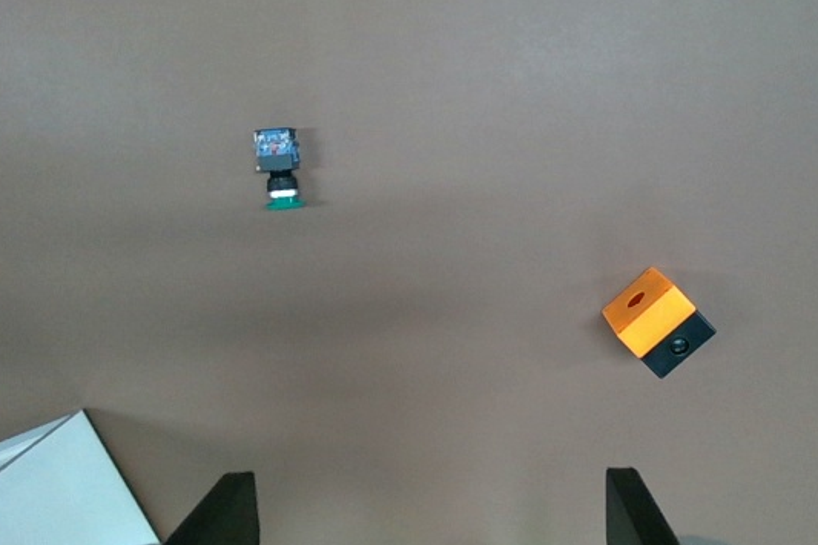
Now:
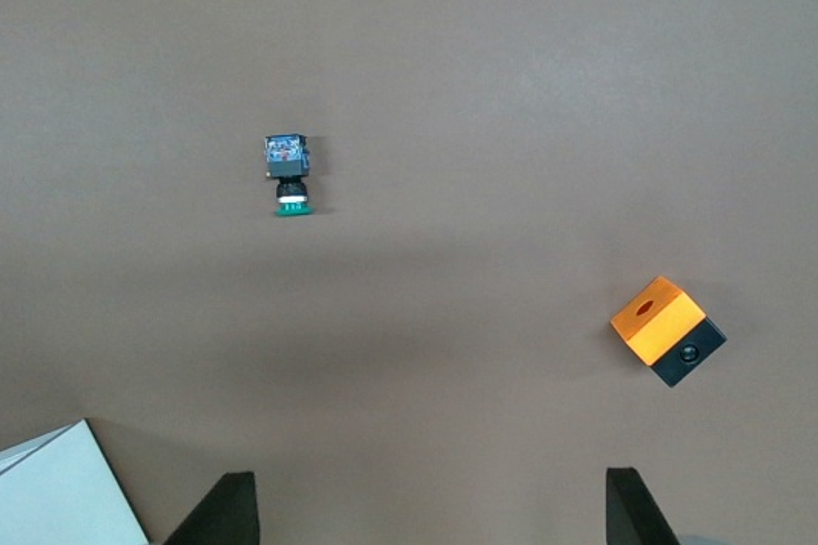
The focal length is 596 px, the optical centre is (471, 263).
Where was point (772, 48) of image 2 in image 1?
[769, 37]
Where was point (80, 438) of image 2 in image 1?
[79, 429]
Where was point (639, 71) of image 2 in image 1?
[633, 61]
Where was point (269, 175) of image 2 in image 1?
[259, 169]
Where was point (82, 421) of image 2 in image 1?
[80, 411]
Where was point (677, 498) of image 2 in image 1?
[666, 480]
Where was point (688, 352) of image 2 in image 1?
[678, 344]
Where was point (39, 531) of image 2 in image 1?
[42, 522]
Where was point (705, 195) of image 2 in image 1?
[698, 187]
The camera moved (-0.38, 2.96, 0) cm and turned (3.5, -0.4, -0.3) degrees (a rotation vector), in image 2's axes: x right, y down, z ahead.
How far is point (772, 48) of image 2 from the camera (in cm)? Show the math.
In image 1: (769, 37)
Lens distortion: small
With the camera's turn undone = (769, 37) rotated by (-3.5, 0.4, 0.3) degrees = (769, 79)
Disparity in y = 79 - 48 = 31 px
Pixels from centre = 79 - 263 = -184 px
Depth = (focal length * move down - pixels from centre * move ahead) / disparity = (596 * 2.96 - (-184) * 0) / 31 = (1764.16 - 0) / 31 = 1764.16 / 31 = 56.9 cm
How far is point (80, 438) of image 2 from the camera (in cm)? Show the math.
In image 1: (79, 429)
Lens distortion: small
With the camera's turn undone = (79, 429) rotated by (-3.5, 0.4, 0.3) degrees = (77, 466)
Disparity in y = 466 - 438 = 28 px
Pixels from centre = 466 - 263 = 203 px
Depth = (focal length * move down - pixels from centre * move ahead) / disparity = (596 * 2.96 - 203 * 0) / 28 = (1764.16 - 0) / 28 = 1764.16 / 28 = 63.0 cm
